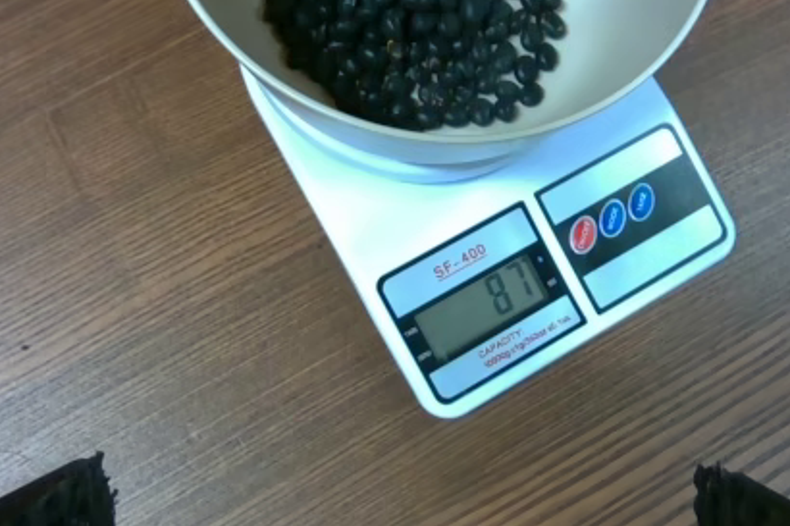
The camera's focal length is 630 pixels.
### Which direction and how far sideways to align the fingertips with the scale at (x=550, y=295)? No need to be exact.
right 5 cm

### Along the gripper's forward direction, how far do the fingertips have left to the scale at (x=550, y=295)? No need to be exact.
15 cm

